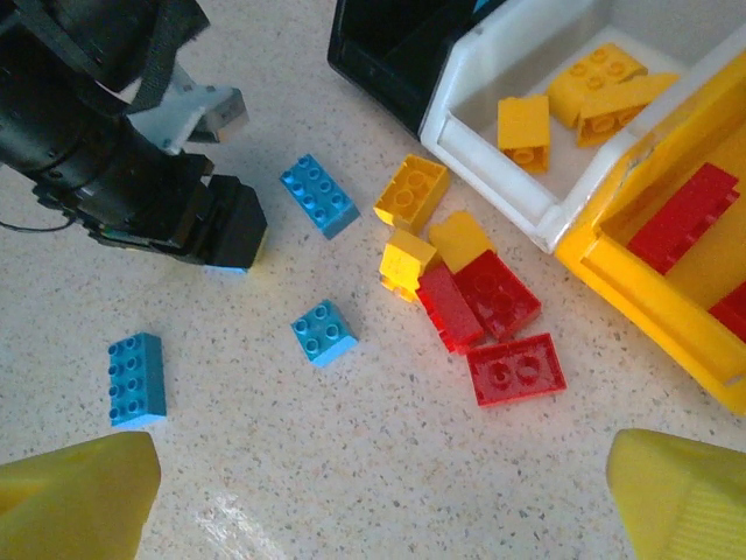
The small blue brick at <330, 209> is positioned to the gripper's left.
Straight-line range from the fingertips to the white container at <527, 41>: 11.6 inches.
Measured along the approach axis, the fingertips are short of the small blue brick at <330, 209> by 9.9 inches.
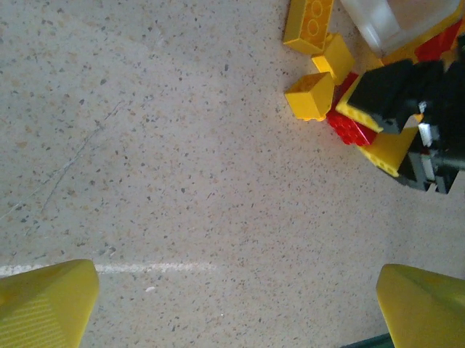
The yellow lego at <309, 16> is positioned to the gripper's right.
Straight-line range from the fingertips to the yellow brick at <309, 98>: 7.6 inches.
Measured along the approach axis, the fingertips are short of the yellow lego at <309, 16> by 8.1 inches.
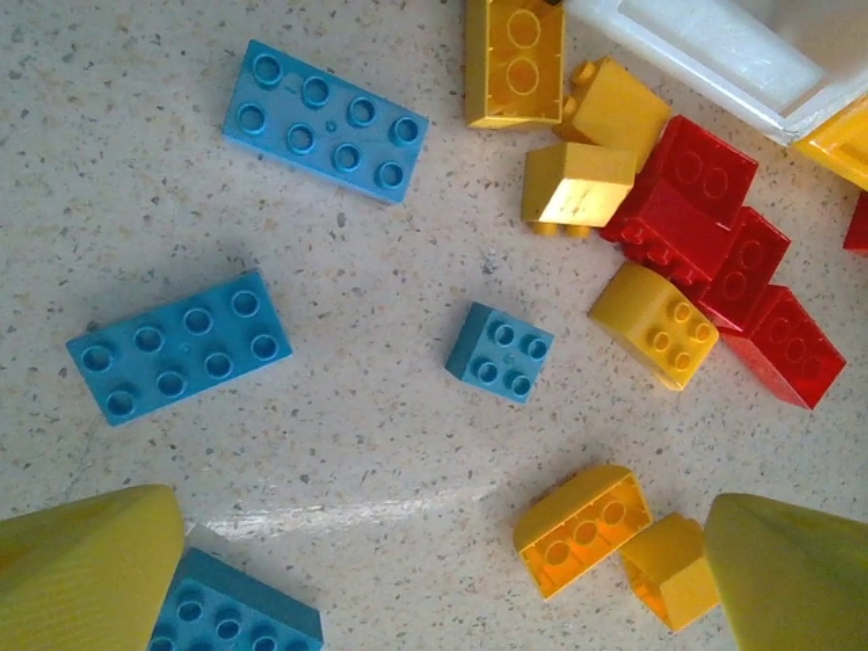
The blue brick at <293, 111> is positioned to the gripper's left.
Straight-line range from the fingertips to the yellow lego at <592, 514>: 6.8 inches.
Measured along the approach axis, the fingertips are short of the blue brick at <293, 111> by 4.6 inches.
